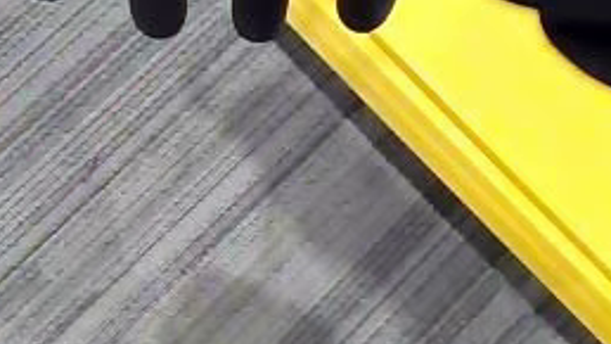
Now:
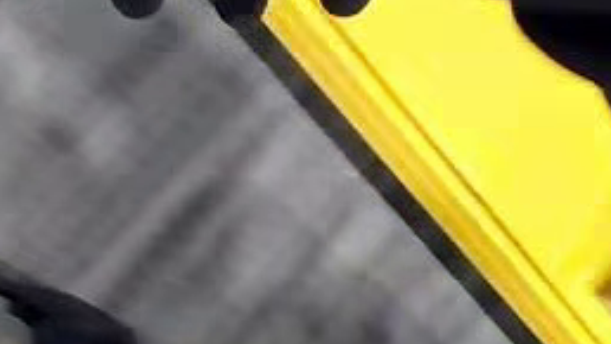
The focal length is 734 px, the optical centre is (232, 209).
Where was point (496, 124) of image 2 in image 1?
out of view
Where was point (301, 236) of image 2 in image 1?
out of view
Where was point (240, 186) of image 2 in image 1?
out of view
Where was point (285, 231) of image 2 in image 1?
out of view
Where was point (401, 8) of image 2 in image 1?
out of view
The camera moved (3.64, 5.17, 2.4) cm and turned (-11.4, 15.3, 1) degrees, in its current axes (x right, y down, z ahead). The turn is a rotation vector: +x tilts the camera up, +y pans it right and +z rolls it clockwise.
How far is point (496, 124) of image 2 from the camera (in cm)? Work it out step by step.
In image 1: out of view, so can't triangulate
Depth by eye ≈ 52.3 cm
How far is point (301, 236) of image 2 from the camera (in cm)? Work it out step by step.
In image 1: out of view, so can't triangulate
Depth by eye ≈ 70.9 cm
